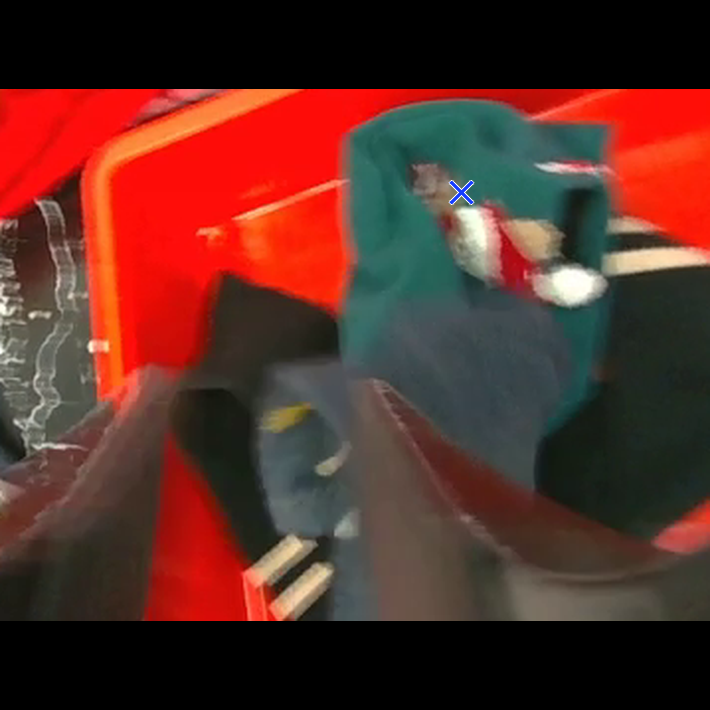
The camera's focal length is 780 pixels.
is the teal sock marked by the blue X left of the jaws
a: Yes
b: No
b
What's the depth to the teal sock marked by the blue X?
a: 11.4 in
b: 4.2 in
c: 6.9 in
a
